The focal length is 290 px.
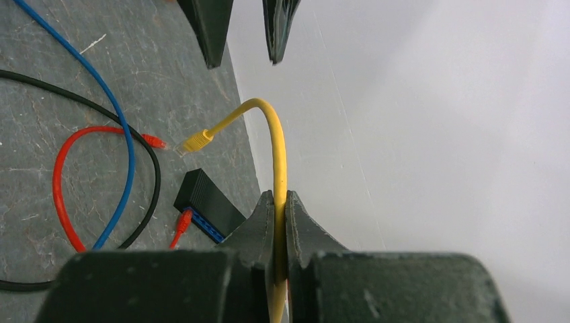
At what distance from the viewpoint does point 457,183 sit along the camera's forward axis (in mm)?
563

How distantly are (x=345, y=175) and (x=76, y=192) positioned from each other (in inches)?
19.27

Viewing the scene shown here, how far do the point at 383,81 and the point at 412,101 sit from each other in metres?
0.075

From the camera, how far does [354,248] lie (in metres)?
0.616

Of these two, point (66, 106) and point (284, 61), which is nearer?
point (66, 106)

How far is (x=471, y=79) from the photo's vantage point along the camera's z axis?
565 mm

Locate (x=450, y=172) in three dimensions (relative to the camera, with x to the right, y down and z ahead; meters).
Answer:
(0.329, 0.020, 0.568)

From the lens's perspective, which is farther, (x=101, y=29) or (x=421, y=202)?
(x=421, y=202)

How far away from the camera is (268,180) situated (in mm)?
690

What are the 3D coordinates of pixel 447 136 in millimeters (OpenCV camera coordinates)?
(326, -51, 575)

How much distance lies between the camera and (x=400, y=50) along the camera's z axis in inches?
24.24

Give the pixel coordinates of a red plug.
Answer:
[182, 221]

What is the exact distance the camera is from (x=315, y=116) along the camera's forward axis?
671 mm

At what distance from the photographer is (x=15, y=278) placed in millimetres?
223

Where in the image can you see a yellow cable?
(277, 145)

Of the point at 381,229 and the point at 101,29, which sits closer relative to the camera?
the point at 101,29

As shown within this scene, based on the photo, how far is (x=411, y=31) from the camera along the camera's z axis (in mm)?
608

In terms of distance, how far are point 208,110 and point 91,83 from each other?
0.244 m

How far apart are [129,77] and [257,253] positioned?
1.339ft
